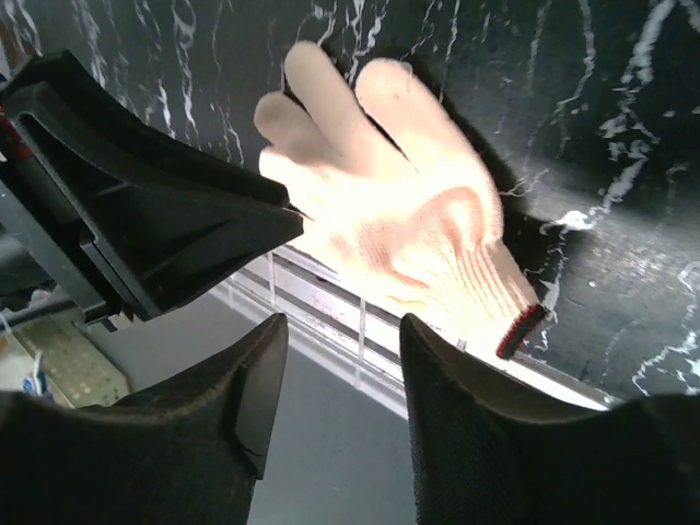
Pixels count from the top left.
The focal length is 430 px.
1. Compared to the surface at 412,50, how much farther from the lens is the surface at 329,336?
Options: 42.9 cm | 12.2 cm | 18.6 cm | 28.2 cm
12.2 cm
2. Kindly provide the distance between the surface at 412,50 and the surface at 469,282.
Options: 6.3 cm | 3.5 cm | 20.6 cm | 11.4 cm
11.4 cm
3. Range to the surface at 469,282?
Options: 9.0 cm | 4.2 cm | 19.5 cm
19.5 cm
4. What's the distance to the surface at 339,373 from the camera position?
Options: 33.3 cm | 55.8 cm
33.3 cm
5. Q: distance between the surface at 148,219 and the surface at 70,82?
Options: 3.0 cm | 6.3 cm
6.3 cm
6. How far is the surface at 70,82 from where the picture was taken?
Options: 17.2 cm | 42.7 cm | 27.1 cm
17.2 cm
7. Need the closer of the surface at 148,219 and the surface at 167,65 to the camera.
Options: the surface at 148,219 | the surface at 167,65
the surface at 148,219
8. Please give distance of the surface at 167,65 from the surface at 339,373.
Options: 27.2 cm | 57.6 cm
27.2 cm
